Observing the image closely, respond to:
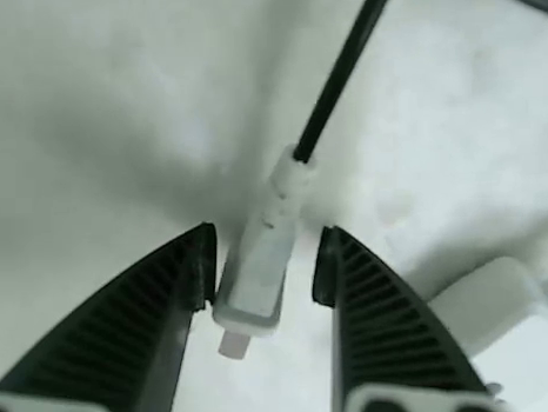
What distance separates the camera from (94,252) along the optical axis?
127mm

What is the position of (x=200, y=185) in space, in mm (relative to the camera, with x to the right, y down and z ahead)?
(-16, -5, 115)

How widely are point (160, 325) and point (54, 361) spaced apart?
18 millimetres

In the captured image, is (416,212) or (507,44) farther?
(416,212)

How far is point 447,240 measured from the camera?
5.00 inches

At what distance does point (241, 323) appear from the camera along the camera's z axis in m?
0.12

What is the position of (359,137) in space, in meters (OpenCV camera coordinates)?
(0.017, -0.014, 0.109)

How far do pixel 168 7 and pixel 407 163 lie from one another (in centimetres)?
5.8

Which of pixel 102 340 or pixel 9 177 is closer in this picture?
pixel 102 340

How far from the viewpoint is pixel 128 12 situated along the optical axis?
0.299ft

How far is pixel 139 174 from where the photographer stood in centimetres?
11.3

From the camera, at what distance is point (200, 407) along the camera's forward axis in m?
0.17

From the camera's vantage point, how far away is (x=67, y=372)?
0.273 ft

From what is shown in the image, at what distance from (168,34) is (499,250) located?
90 millimetres

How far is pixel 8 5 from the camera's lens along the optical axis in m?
0.09

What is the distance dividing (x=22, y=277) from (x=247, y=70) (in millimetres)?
79

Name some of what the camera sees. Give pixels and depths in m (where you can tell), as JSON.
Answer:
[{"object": "white outlet block", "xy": [506, 320], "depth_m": 0.118}, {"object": "black cord", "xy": [358, 38]}]

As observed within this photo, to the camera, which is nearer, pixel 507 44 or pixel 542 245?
pixel 507 44
